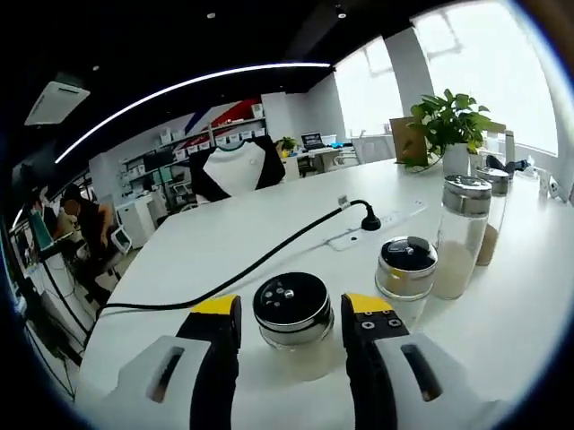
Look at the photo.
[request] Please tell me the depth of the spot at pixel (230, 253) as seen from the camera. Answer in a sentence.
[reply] From the viewpoint of this photo, the spot at pixel (230, 253) is 334 mm away.
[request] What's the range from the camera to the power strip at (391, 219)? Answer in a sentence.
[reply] The power strip at (391, 219) has a depth from the camera of 340 mm.
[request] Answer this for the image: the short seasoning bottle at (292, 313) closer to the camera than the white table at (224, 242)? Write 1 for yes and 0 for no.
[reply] 1
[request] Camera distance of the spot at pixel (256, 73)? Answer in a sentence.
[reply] The photo places the spot at pixel (256, 73) at a depth of 3438 mm.
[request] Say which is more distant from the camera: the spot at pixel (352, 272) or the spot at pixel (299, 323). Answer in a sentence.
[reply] Out of the spot at pixel (352, 272) and the spot at pixel (299, 323), the one further from the camera is the spot at pixel (352, 272).
